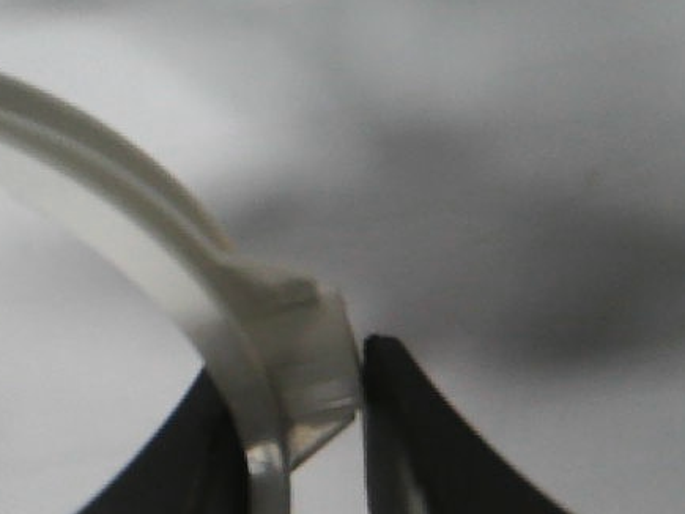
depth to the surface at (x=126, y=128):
6.3 inches
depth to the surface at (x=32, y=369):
7.1 inches
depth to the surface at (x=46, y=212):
3.3 inches
